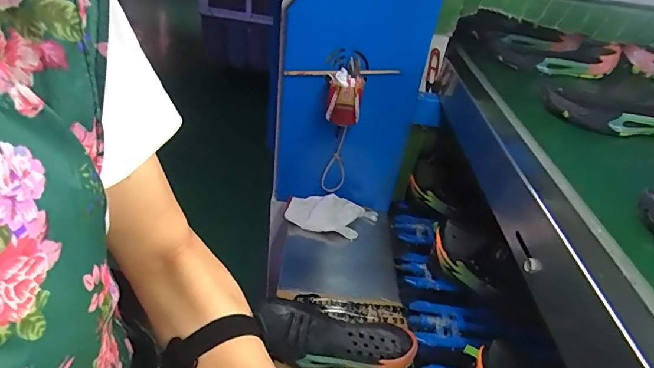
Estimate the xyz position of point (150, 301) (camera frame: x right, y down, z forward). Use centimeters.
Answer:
(-15.4, 10.3, 36.1)

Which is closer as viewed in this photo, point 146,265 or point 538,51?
point 146,265

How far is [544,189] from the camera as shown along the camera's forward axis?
480 millimetres

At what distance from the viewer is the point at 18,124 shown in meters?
0.181

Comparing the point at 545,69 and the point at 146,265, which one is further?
the point at 545,69

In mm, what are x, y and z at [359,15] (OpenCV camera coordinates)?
(85, -447, 1095)

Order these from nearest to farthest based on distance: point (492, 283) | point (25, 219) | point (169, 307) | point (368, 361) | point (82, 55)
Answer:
point (25, 219), point (82, 55), point (169, 307), point (368, 361), point (492, 283)

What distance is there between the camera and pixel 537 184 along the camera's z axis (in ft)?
1.616

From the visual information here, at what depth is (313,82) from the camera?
2.805 ft

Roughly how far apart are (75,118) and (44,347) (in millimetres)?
110

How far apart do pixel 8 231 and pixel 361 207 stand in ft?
2.707

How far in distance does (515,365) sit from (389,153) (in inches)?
23.90

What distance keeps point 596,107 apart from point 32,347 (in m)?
0.731

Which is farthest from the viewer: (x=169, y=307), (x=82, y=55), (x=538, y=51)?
(x=538, y=51)

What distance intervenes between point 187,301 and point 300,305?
0.405 metres

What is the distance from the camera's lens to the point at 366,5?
3.457 feet

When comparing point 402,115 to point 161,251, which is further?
point 402,115

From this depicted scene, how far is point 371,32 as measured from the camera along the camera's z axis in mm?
1080

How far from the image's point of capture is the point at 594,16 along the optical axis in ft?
2.484

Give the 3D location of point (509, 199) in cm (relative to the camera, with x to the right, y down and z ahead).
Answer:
(23.2, 1.9, 52.6)

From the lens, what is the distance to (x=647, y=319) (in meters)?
0.329

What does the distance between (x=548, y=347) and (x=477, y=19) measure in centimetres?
69.4

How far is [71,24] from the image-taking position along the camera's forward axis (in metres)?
0.196
